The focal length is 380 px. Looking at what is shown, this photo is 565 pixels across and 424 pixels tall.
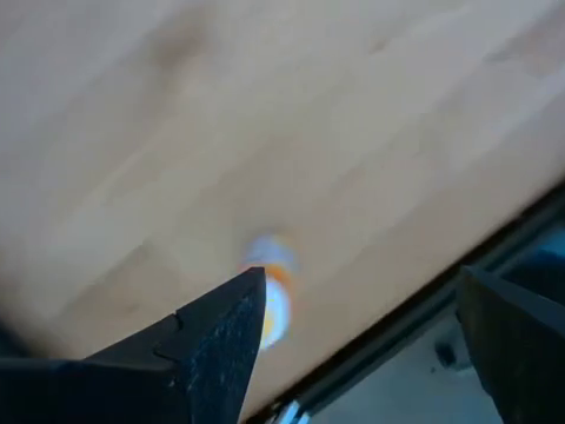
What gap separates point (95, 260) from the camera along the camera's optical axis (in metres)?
0.25

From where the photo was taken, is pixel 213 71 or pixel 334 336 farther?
pixel 334 336

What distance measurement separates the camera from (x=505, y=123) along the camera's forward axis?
24.1 centimetres

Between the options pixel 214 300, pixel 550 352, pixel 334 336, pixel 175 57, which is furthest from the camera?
pixel 334 336

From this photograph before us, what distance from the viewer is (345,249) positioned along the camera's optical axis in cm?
24.9

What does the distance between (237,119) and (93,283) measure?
5.42 inches

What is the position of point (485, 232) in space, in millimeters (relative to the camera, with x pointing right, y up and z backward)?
(141, -14, -252)

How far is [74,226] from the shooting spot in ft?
0.80

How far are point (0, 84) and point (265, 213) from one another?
169 millimetres

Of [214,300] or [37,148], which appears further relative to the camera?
[37,148]

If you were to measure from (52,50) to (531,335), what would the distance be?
268 mm

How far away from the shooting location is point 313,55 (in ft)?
0.75

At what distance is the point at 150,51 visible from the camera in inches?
9.00

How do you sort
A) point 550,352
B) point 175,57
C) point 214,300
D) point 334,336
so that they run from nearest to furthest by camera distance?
point 550,352, point 214,300, point 175,57, point 334,336

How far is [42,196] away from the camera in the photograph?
0.24 meters

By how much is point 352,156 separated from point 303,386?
16.5 centimetres

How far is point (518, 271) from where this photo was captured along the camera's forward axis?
9.97 inches

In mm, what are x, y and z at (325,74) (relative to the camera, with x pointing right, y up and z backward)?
(27, 83, -231)

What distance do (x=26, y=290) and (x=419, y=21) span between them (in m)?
0.30

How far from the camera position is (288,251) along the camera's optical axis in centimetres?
25.0

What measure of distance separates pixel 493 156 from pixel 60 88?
0.27 m

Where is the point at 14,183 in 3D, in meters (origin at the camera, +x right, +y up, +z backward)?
(-0.159, 0.017, -0.241)
